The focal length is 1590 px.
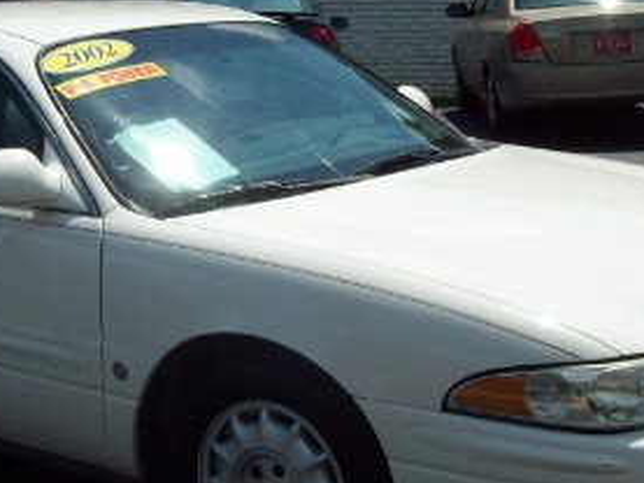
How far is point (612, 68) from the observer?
12507mm

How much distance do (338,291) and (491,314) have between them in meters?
0.39

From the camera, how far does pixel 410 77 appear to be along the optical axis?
750 inches

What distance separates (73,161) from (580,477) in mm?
1690

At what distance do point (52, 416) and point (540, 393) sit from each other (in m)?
1.51

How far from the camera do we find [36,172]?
14.0 ft

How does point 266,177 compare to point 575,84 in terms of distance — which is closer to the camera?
point 266,177

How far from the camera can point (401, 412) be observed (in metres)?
3.72

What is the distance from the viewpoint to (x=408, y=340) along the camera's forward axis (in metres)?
3.71

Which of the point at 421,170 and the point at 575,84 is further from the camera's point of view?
the point at 575,84

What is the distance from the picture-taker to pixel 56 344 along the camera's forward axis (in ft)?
14.3

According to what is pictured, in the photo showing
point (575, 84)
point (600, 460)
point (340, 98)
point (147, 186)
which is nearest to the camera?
point (600, 460)

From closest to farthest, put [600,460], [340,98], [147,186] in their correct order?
[600,460], [147,186], [340,98]

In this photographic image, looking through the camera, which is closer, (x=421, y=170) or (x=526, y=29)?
(x=421, y=170)

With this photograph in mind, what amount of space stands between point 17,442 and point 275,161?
3.64 ft

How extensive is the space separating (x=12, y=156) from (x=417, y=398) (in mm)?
1353

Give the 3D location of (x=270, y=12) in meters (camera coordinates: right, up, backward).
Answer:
(-0.45, 2.02, -13.99)

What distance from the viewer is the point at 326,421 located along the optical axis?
152 inches

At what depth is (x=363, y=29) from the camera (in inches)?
750

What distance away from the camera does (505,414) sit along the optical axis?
3621 millimetres

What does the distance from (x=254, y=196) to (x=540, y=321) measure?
1.07 metres

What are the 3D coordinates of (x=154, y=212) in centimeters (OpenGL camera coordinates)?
(-45, 8, -429)

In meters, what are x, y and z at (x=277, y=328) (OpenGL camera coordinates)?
(-0.11, -0.21, -3.89)
